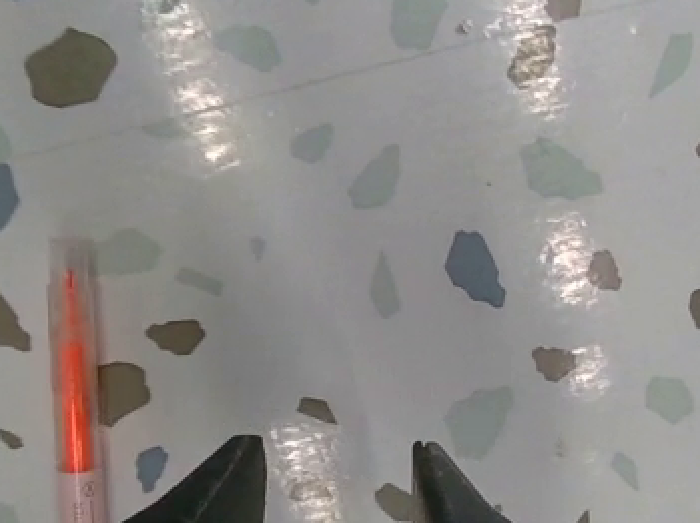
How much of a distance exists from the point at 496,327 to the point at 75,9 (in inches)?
4.48

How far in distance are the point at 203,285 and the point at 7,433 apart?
0.192 feet

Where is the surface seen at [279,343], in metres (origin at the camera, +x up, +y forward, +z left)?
(-0.019, 0.181, 0.016)

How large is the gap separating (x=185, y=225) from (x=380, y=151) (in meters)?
0.046

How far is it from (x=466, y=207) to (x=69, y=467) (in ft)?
0.364

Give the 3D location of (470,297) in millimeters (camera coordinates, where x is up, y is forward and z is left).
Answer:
(-9, 181, -28)

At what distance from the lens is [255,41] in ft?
0.553

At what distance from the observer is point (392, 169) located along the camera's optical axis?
0.574 feet

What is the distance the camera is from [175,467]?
0.607 feet

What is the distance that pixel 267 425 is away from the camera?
0.605 ft

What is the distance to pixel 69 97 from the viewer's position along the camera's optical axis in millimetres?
169

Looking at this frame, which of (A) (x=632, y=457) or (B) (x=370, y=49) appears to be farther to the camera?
(A) (x=632, y=457)

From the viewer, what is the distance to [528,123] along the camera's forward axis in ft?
0.572

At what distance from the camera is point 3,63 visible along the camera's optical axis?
0.547ft

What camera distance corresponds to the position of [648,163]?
177 mm

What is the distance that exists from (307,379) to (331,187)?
45 millimetres

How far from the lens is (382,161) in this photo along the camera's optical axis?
174 millimetres

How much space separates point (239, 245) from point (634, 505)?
0.119 m

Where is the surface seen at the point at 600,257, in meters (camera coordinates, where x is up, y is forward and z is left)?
(0.001, 0.181, -0.058)
